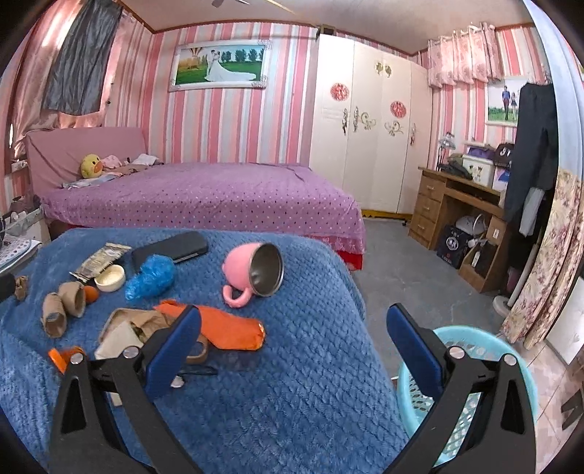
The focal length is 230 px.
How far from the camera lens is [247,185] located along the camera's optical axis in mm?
1129

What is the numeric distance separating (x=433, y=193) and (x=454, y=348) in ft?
7.18

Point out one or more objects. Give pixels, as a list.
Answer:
- blue basket (485, 350)

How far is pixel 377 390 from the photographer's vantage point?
0.19 metres

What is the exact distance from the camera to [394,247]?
1.87 meters

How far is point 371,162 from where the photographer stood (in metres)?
2.38

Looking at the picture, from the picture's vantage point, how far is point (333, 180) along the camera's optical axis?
95.43 inches

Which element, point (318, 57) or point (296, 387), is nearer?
point (296, 387)

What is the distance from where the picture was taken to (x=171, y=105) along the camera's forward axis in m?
2.32

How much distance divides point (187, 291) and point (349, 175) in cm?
239.4

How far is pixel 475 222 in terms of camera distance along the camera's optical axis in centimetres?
140.8

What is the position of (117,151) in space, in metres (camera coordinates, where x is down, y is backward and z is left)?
(-1.000, -1.824, 1.979)

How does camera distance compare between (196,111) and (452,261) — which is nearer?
(452,261)

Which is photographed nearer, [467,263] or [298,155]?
[467,263]

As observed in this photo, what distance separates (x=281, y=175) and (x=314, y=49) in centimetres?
197.9

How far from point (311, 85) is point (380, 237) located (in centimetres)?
192.4

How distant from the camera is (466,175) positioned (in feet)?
4.93

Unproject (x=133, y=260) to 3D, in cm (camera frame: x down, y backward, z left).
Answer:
(4.0, -34.4, 29.7)
